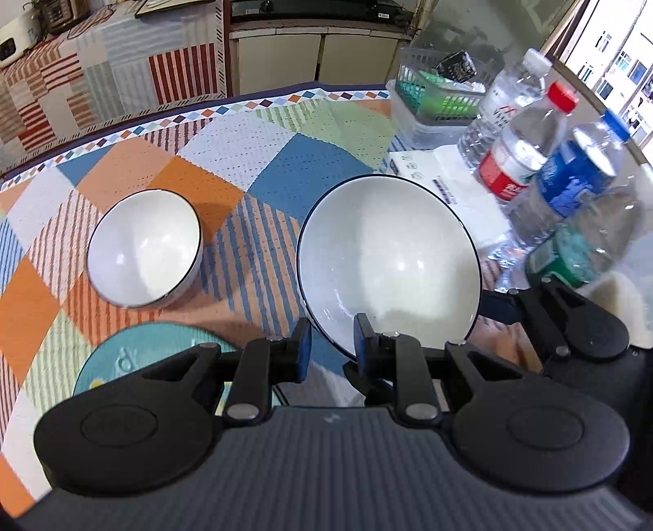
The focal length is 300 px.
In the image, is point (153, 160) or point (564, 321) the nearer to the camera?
point (564, 321)

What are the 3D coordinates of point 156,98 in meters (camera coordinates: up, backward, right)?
(0.599, -0.931, -0.677)

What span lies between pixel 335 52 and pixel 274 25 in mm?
275

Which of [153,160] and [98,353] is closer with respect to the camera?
[98,353]

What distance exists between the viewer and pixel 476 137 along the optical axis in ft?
1.08

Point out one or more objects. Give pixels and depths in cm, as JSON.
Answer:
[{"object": "teal plate", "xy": [134, 355], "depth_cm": 20.5}, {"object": "green basket", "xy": [440, 94], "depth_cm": 31.6}, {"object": "smaller white bowl", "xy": [145, 249], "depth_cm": 26.7}]

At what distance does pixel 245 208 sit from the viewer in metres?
0.33

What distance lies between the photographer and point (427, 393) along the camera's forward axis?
0.217 feet

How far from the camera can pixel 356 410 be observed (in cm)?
6.3

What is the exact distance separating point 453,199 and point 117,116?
1254mm

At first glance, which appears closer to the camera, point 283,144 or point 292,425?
point 292,425

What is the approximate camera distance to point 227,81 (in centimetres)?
99.9

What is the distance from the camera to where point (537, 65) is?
22.0cm

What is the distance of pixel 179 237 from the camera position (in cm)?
26.8

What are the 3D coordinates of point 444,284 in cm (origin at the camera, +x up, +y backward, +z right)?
(-2.0, -17.8, 7.0)

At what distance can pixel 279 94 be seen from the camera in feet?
1.42

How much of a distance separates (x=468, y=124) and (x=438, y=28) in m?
0.81

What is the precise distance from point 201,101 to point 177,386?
1254mm
